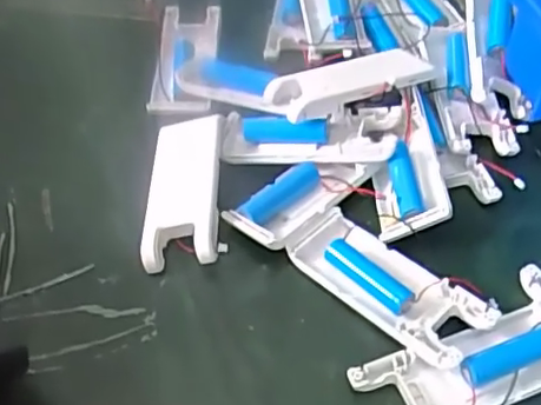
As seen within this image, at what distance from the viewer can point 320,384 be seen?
322mm

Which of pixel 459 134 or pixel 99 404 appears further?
pixel 459 134

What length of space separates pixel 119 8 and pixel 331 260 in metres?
0.276

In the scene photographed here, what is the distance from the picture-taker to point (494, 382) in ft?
1.028

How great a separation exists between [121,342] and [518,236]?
0.694 ft

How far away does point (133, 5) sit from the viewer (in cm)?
51.1

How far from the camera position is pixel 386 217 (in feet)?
1.186

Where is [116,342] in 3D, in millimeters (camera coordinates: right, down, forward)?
(-75, 68, 340)

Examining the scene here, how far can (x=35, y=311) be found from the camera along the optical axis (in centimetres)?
35.4

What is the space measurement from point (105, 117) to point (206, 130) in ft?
0.268

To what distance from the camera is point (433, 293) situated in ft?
1.101

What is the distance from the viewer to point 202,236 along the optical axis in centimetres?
35.8

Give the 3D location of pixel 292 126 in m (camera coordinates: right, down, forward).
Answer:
(0.013, -0.044, 0.398)

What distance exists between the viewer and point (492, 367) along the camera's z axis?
31.1 centimetres

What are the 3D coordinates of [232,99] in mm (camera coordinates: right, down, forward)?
(-23, -62, 418)

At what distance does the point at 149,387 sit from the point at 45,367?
0.165 ft

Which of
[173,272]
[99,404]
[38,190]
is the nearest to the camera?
[99,404]

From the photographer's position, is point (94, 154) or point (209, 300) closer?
point (209, 300)

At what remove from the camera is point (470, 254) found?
363mm

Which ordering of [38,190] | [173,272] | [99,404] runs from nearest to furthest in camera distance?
1. [99,404]
2. [173,272]
3. [38,190]

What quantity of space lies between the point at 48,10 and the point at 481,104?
0.326 m

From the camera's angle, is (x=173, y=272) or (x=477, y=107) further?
(x=477, y=107)

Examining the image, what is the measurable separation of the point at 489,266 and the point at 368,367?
0.300 ft
